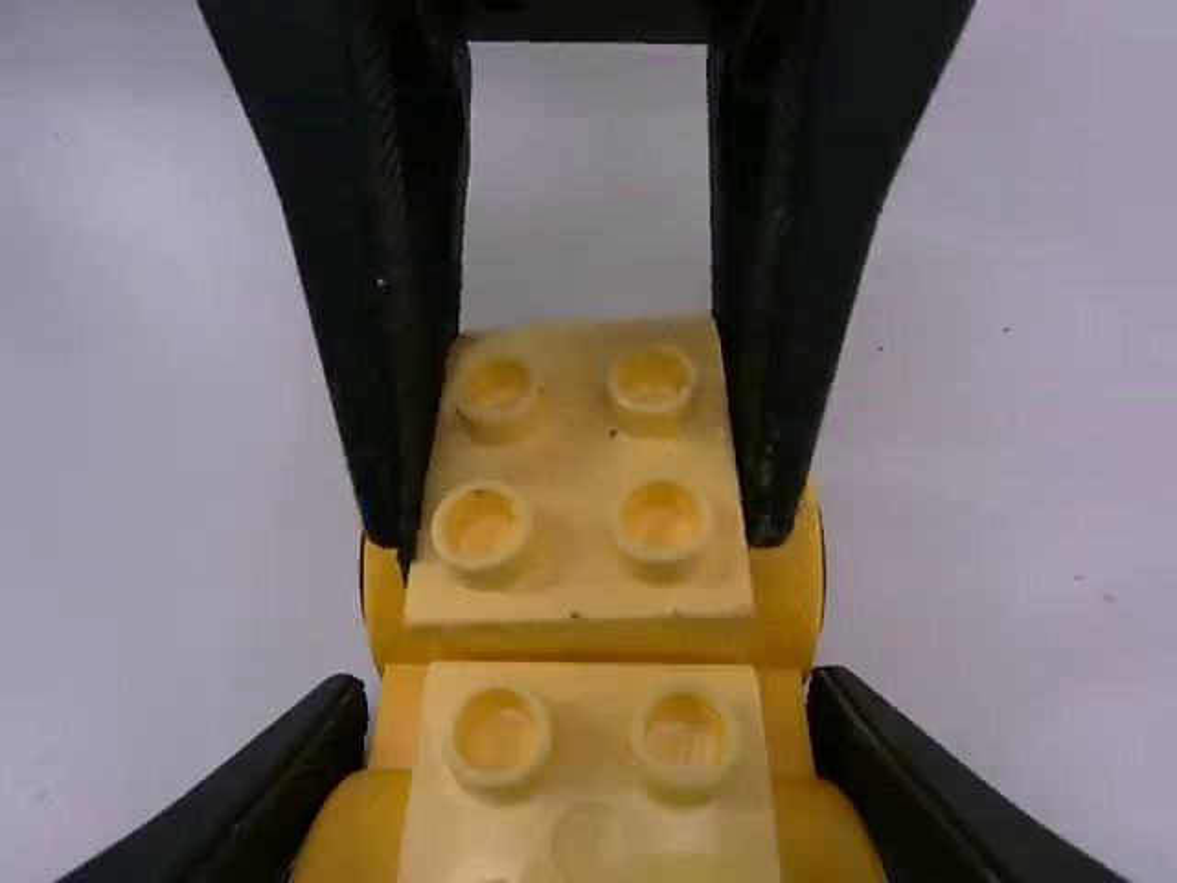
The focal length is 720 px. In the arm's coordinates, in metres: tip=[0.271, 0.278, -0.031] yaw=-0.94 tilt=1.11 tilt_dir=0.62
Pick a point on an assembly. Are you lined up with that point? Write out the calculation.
Assembly: pixel (580, 635)
Going straight down, the gripper lands at: (596, 714)
Error right in the picture ~ -0.002 m
Error up in the picture ~ -0.004 m
Picture right, in the arm's axes = (cos(yaw), sin(yaw)) = (cos(-0.94), sin(-0.94)) = (0.590, -0.808)
Picture up, in the arm's axes = (-sin(yaw), cos(yaw)) = (0.808, 0.590)
Move = error right * picture right + error up * picture up = -0.002 * (0.590, -0.808) + (-0.004) * (0.808, 0.590) = (-0.004, -0.001) m
New position = tip + move = (0.271, 0.278) + (-0.004, -0.001) = (0.267, 0.277) m
Length of the move = sqrt((-0.004)**2 + (-0.001)**2) = 0.004 m
Lined up (within 0.02 m)? 0.004 < 0.02, so yes
